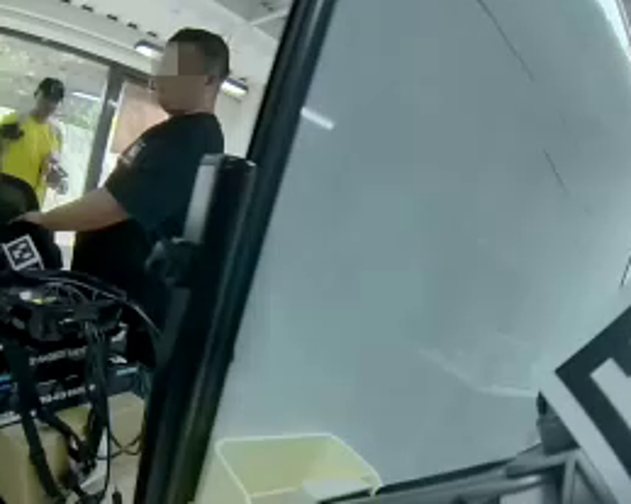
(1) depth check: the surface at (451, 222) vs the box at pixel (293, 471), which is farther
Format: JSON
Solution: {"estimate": "surface at (451, 222)"}
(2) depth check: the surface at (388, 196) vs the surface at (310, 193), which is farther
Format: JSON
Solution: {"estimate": "surface at (388, 196)"}
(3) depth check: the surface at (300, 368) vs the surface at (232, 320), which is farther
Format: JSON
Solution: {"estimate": "surface at (300, 368)"}
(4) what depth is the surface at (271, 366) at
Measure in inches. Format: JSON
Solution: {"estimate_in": 9.2}
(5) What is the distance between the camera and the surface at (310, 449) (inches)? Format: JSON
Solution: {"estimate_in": 10.5}
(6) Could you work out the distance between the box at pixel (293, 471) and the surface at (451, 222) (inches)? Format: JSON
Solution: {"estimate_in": 9.7}
